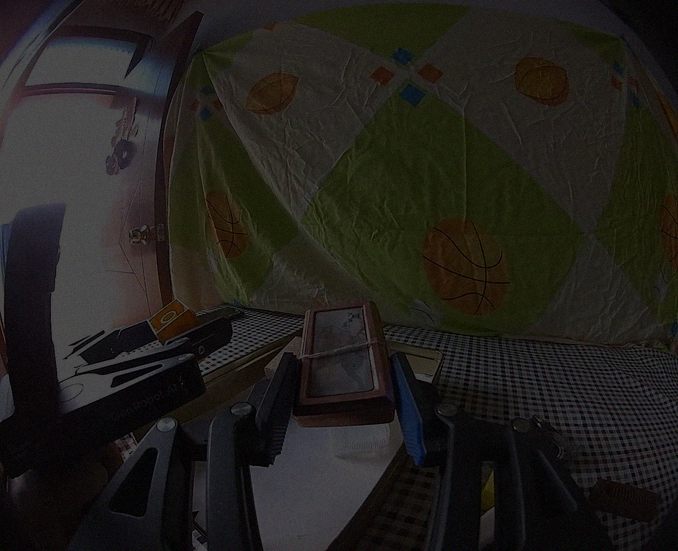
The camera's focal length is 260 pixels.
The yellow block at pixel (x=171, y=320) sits 147 mm from the camera.
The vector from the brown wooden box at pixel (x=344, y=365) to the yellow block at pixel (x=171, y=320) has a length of 121 mm.
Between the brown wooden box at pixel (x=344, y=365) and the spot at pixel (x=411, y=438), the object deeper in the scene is the brown wooden box at pixel (x=344, y=365).
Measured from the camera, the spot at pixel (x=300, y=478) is 166 mm away.
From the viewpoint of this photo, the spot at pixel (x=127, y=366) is 88 mm away.
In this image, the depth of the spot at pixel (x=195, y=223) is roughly 604 mm.
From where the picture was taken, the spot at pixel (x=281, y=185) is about 484 mm away.
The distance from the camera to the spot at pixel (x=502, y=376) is 299 mm.
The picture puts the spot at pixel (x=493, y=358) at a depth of 348 mm.
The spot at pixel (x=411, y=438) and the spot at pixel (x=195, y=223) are 715 mm apart.
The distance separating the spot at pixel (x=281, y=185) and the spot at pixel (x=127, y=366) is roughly 468 mm.
